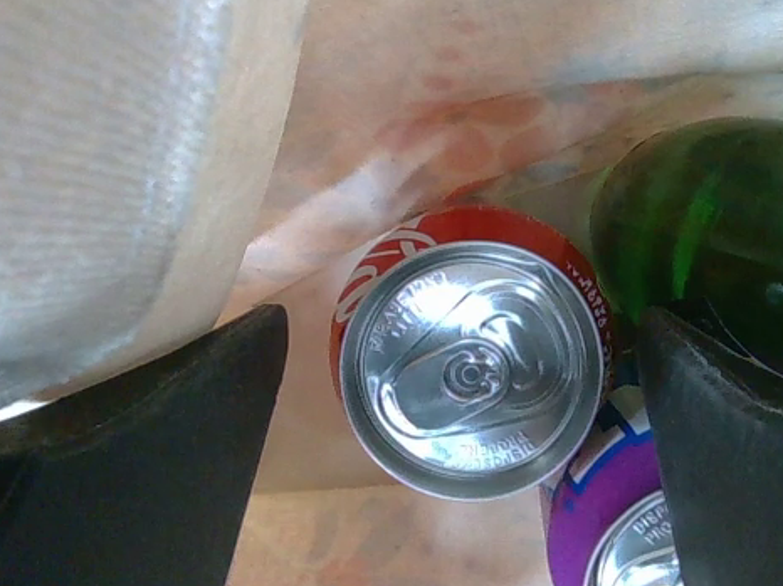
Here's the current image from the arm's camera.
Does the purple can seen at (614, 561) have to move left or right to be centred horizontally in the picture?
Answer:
Left
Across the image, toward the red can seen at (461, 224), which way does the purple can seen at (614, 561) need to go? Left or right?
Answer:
Left
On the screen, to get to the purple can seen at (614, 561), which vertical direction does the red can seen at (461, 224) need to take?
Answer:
Down
